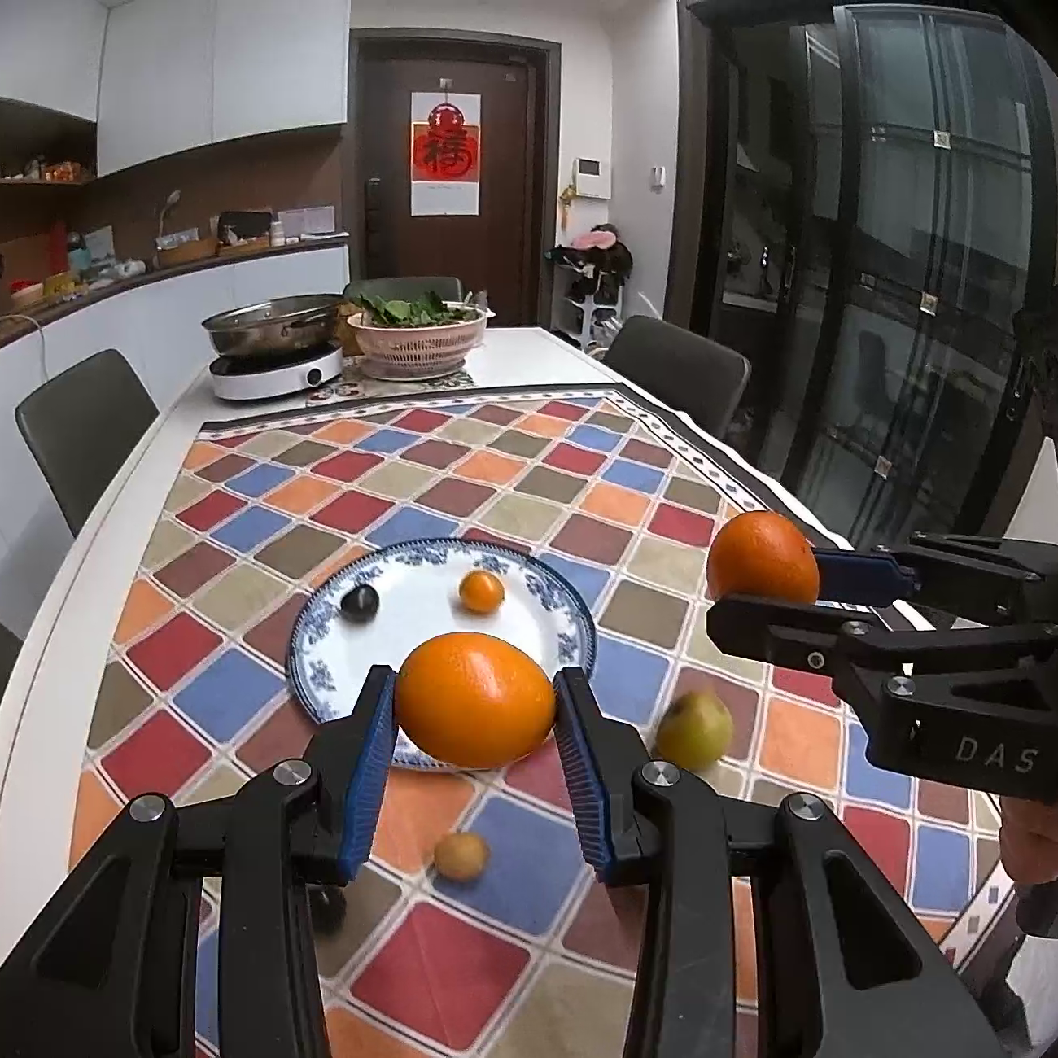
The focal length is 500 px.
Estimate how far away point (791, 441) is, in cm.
142.6
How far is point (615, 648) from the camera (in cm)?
35.4
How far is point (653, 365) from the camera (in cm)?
86.5
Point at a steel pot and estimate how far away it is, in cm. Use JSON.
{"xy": [284, 325], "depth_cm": 68.2}
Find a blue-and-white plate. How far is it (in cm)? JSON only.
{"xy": [546, 618], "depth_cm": 36.8}
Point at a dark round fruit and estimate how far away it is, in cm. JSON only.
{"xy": [360, 604], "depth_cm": 35.8}
